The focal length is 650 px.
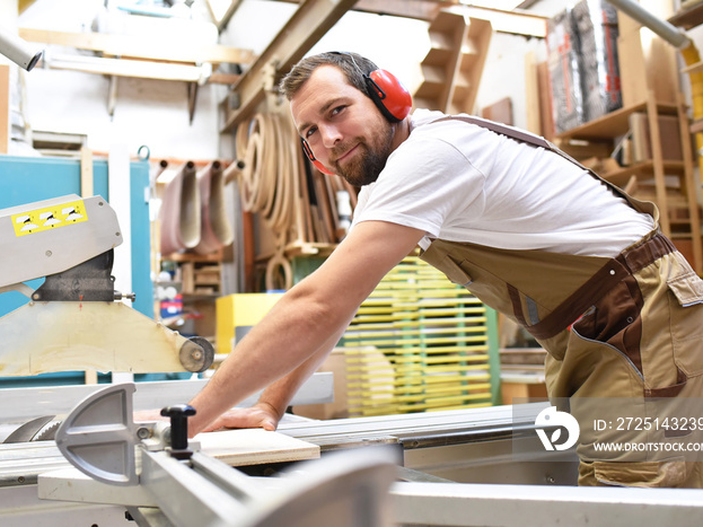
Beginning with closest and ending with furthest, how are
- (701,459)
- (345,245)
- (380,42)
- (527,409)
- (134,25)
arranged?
(345,245) → (701,459) → (527,409) → (380,42) → (134,25)

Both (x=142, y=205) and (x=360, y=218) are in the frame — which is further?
(x=142, y=205)

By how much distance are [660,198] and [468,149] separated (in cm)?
297

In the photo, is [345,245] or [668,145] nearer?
[345,245]

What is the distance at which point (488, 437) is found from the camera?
1.39 metres

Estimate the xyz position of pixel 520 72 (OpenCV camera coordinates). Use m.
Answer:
(1.28, -1.45, 4.96)

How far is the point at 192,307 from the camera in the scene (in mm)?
6122

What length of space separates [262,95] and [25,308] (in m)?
4.77

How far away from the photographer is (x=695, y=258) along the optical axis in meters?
3.58

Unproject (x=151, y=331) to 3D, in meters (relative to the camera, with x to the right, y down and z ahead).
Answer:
(-0.42, 0.14, 1.34)

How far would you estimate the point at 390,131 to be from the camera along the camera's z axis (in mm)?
1380

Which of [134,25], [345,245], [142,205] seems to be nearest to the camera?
[345,245]

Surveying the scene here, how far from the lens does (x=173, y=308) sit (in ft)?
16.1

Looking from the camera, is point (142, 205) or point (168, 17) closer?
point (142, 205)

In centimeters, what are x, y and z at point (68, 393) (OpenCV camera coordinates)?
(-73, 33, 165)

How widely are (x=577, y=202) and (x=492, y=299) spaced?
303 mm

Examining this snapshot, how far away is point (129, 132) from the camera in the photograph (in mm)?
6690

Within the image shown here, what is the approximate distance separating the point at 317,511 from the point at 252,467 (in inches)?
29.2

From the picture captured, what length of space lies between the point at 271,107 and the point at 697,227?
12.9 ft

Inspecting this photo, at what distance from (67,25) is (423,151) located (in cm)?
677

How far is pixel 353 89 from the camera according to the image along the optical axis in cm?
133

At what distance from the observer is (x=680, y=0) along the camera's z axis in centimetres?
385

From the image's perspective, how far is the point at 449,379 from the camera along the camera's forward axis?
12.0 ft
